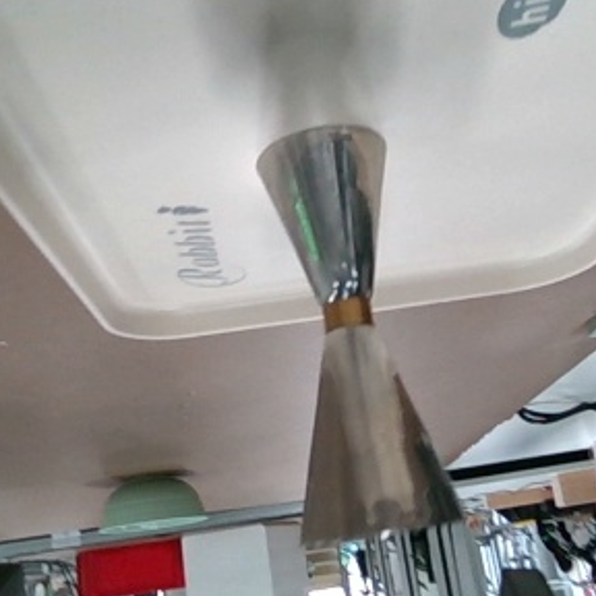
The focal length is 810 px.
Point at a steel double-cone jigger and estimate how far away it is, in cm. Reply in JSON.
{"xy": [377, 479], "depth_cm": 20.5}
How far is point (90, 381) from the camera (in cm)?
49.1
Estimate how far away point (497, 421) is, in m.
0.963
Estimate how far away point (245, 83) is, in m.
0.207
